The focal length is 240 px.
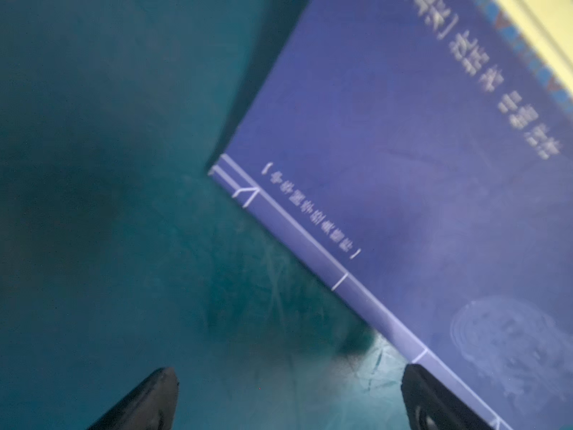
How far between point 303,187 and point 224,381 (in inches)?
3.77

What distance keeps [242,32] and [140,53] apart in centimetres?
4.1

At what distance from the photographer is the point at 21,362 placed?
4.57 inches

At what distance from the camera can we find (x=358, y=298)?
0.10 m

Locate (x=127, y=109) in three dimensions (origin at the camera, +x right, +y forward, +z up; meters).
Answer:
(-0.064, 0.100, 0.040)

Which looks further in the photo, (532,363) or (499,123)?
(532,363)

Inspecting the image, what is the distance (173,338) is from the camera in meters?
0.11

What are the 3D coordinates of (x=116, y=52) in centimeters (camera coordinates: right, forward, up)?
(-6.6, 9.7, 6.0)

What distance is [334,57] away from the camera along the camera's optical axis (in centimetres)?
8.4

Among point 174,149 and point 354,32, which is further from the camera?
point 174,149

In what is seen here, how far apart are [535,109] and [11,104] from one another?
0.651 ft

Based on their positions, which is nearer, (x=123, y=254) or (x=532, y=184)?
(x=532, y=184)

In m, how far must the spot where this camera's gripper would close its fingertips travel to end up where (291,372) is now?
0.03

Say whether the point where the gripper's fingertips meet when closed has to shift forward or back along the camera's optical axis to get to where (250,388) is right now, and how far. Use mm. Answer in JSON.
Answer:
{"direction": "forward", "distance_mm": 23}

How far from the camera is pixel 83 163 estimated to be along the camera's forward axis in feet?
0.34

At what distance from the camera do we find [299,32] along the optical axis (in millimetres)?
85

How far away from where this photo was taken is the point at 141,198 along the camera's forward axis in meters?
0.10

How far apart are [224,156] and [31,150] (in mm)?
81

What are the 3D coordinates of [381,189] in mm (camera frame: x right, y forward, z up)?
(37, 93, 9)

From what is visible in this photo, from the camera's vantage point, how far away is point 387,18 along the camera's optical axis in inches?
3.13

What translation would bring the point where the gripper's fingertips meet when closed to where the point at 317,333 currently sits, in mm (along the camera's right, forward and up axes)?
(12, 18, 1)

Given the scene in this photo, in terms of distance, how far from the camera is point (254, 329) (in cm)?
11.2

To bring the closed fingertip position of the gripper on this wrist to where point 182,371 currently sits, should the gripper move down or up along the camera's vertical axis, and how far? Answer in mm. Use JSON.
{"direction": "down", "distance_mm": 18}

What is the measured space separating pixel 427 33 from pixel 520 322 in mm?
116

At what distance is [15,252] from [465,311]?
0.20 m
